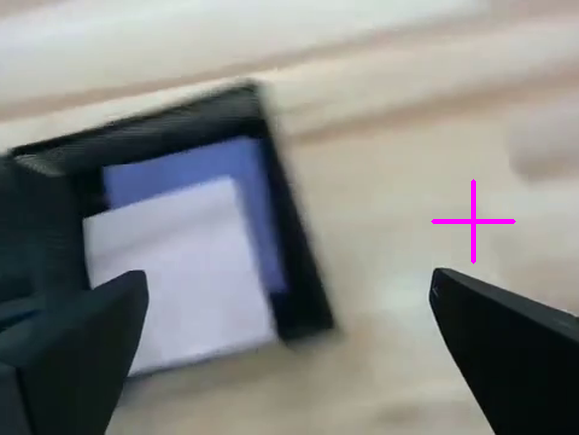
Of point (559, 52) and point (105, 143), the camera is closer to point (105, 143).
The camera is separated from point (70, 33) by 20.8 cm.
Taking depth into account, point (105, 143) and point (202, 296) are 8.2 cm apart.
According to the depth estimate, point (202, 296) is 17.9 cm from the camera.
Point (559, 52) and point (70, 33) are 27.1 cm apart.
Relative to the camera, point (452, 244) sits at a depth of 20.6 cm.
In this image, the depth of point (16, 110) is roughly 19.9 cm.
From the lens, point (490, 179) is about 21.3 cm away.
